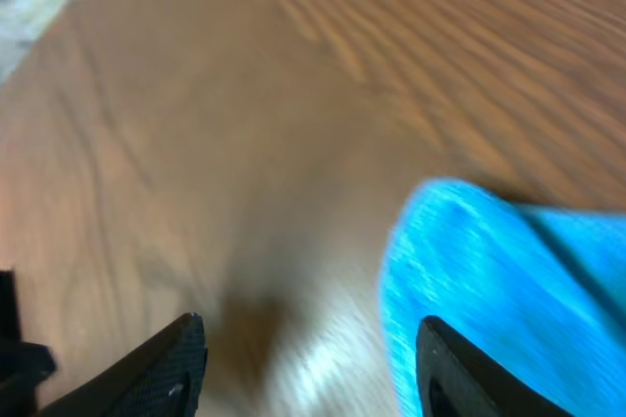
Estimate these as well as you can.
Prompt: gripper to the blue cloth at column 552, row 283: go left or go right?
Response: right

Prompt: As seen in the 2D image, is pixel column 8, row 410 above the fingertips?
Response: no

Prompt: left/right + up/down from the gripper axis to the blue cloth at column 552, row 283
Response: 10.1 cm to the right / 2.2 cm down

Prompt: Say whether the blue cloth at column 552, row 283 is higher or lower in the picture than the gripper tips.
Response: higher

